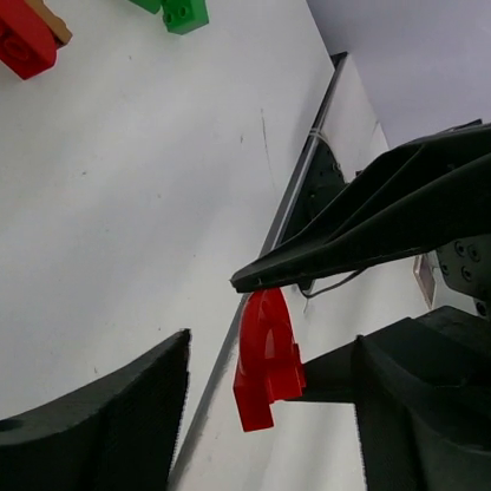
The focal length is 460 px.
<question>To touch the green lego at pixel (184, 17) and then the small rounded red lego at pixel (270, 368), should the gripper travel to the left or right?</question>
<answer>right</answer>
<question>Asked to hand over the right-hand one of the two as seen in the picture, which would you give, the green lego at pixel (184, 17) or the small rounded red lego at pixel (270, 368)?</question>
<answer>the small rounded red lego</answer>
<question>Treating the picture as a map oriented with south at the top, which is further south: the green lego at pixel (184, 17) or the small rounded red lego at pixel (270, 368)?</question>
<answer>the green lego</answer>
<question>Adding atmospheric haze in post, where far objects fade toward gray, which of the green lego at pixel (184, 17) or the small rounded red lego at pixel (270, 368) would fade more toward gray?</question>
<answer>the green lego</answer>
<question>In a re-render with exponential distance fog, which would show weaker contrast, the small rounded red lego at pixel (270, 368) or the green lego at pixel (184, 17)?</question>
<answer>the green lego</answer>
